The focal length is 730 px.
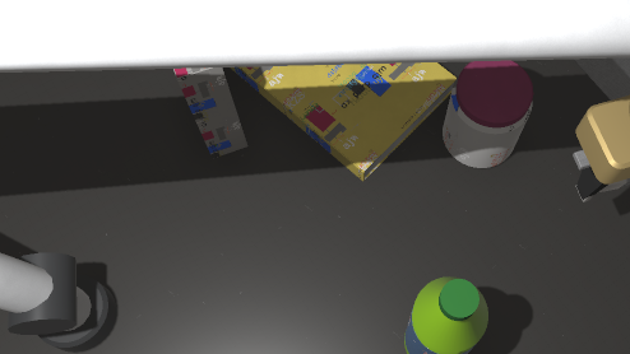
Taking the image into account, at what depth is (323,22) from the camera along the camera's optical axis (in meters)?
0.313

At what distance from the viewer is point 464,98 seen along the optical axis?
70.1 cm

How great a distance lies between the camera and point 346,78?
0.815 meters

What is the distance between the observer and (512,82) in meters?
0.705

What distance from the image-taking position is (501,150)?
2.461 ft

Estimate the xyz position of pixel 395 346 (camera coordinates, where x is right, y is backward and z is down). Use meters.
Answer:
(0.081, -0.726, 0.169)

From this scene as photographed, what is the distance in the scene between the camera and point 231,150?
0.812m

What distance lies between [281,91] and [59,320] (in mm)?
324

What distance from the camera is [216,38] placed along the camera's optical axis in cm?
30.8

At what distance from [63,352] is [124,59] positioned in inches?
20.22

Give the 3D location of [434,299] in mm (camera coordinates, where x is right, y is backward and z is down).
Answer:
(96, -581, 98)

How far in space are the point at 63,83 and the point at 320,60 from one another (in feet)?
1.988

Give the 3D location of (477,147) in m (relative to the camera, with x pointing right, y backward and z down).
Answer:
(0.168, -0.740, -0.031)

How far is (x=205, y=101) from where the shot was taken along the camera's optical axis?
70.3 cm

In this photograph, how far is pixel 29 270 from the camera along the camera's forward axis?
2.045ft
